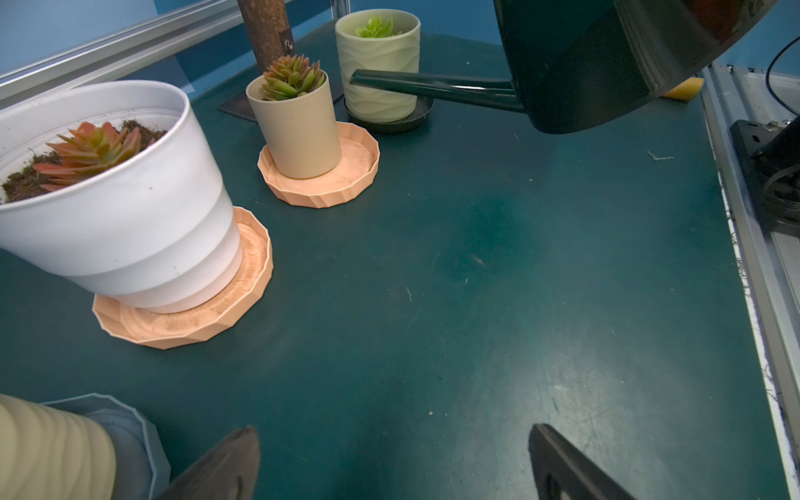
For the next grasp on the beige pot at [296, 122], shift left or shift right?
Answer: left
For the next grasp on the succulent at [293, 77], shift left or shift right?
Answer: left
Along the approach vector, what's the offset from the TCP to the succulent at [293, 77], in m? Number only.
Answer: 0.253
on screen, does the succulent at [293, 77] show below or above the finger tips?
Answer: above
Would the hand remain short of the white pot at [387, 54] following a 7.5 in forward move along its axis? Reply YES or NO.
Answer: YES
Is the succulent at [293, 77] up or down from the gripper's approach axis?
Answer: up
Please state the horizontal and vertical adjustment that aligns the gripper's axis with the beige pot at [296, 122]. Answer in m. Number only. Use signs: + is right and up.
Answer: (-0.098, 0.082)
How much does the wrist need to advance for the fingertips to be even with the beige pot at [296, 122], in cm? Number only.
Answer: 24.4
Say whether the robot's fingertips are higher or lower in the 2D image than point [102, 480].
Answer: higher
